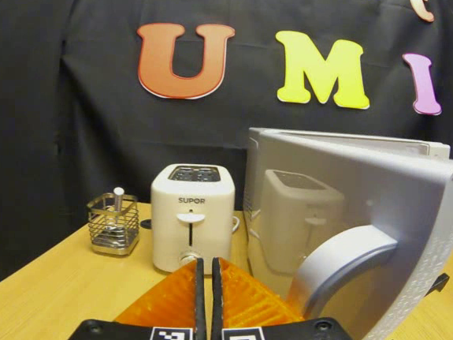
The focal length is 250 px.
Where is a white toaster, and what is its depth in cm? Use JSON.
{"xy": [190, 187], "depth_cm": 33.3}
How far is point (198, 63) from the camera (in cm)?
72.8
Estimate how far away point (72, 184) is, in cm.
70.7
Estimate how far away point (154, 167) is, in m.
0.728
